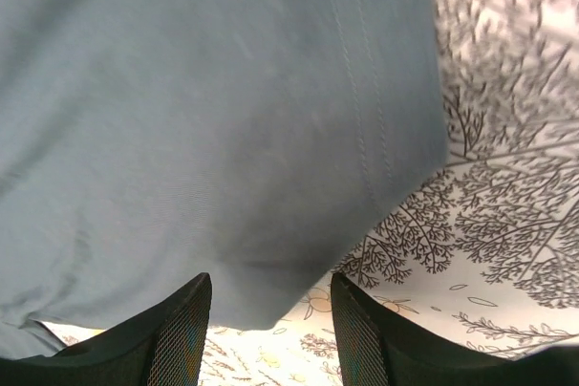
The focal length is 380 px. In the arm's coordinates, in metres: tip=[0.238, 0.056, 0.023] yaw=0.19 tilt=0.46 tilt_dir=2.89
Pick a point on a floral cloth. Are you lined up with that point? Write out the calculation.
Floral cloth: at (474, 259)
Spot straight below the gripper: (284, 258)
Error right in the image ≈ 0.067 m
Error up in the image ≈ 0.027 m
Image right, in the arm's axes = (cos(yaw), sin(yaw)) = (cos(0.19), sin(0.19)) = (0.982, 0.189)
Image up, in the arm's axes = (-sin(yaw), cos(yaw)) = (-0.189, 0.982)
Move = error right × image right + error up × image up = 0.067 × (0.982, 0.189) + 0.027 × (-0.189, 0.982) = (0.061, 0.039) m
Goal = tip + move = (0.238, 0.056) + (0.061, 0.039) = (0.299, 0.095) m
Length of the move = √(0.061² + 0.039²) = 0.072 m
Lined up (within 0.02 m)? 0.072 ≥ 0.02, so no
